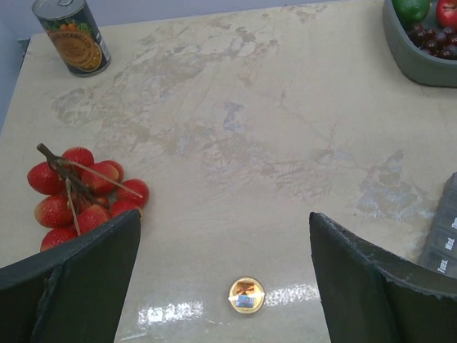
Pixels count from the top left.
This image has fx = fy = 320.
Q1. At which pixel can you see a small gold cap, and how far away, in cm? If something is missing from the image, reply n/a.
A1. [245, 294], 33.5 centimeters

